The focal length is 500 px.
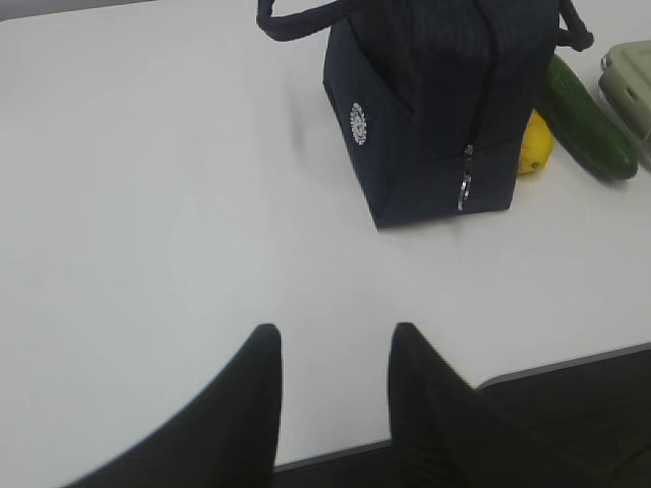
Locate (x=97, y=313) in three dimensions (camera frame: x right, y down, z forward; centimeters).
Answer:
(-18.2, 6.9, 40.1)

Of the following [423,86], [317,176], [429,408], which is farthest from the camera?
[317,176]

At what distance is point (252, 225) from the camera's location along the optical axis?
1.477ft

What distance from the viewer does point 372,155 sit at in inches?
16.46

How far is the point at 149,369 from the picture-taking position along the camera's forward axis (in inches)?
14.69

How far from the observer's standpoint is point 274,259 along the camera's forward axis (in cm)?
42.7

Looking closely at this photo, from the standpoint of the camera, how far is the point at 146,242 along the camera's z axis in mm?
442

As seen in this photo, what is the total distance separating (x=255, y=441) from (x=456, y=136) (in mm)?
311

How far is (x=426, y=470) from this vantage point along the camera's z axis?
0.273 ft

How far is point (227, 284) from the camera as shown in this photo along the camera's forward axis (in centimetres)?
41.4

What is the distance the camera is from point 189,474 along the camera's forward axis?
0.064 meters

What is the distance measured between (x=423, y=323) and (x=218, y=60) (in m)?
0.398

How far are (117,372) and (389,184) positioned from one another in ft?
0.825

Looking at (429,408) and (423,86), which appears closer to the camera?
(429,408)

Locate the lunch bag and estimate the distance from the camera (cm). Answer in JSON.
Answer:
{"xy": [437, 113], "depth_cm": 34.4}

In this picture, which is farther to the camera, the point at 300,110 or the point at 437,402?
the point at 300,110

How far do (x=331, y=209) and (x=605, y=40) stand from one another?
41.1 cm

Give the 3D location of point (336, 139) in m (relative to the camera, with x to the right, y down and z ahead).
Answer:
(0.011, -0.090, 0.512)
